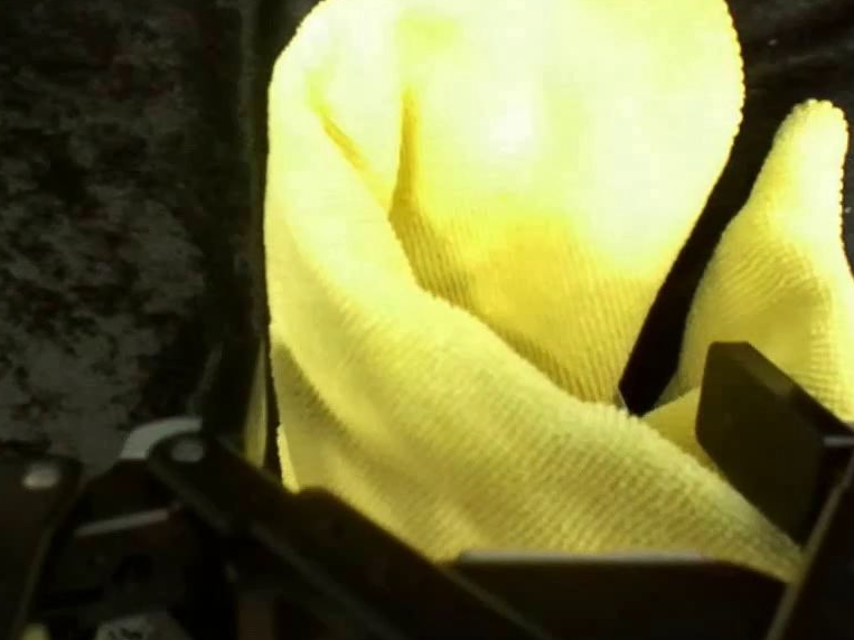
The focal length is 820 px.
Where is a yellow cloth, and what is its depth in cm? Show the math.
Position in the image: (507, 186)
Opposite edges: (269, 300), (840, 193)
Span in the image = sqrt((840 - 269)^2 + (300 - 193)^2) = 581 px
Real span ≈ 13.0 cm
Distance from the camera = focal length * real span / span in the image = 820 * 13.0 / 581 = 18.3 cm
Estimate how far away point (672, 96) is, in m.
0.187
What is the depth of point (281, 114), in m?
0.183
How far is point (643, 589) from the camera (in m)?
0.091
